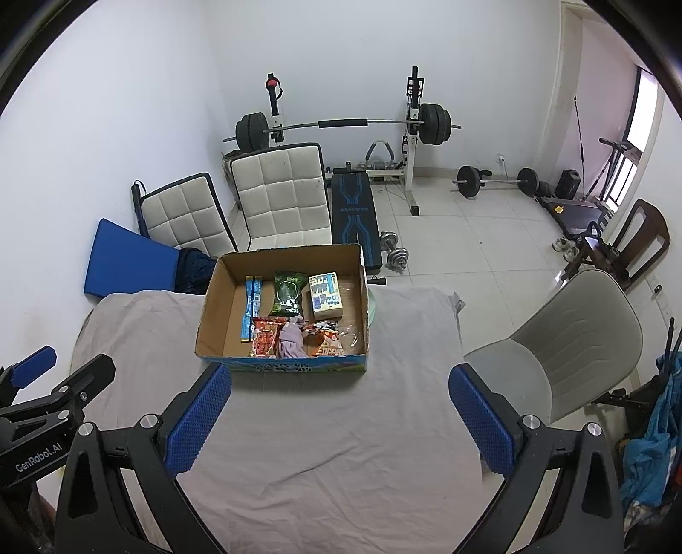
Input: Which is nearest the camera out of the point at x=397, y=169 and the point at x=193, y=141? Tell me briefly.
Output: The point at x=193, y=141 is nearer.
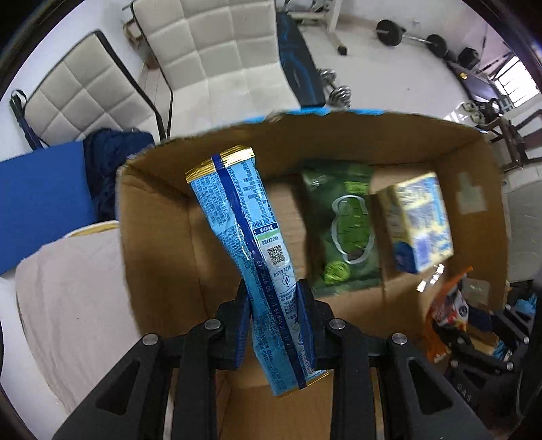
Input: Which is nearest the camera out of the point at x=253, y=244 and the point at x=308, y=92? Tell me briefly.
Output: The point at x=253, y=244 is nearer.
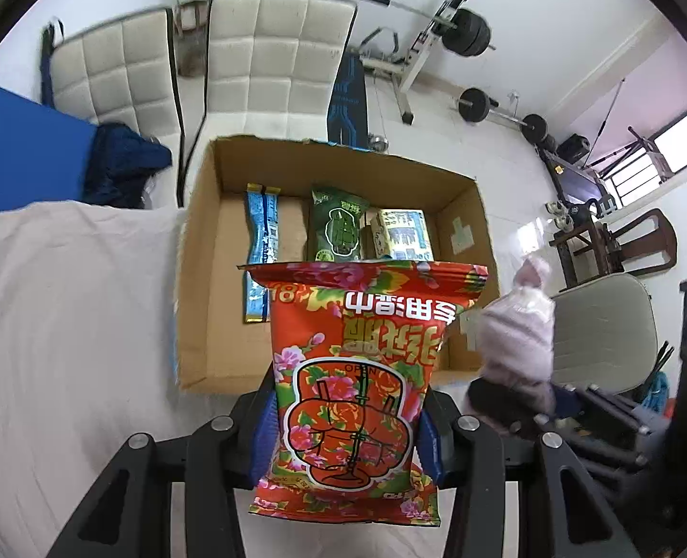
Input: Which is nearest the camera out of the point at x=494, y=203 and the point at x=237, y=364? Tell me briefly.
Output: The point at x=237, y=364 is nearer.
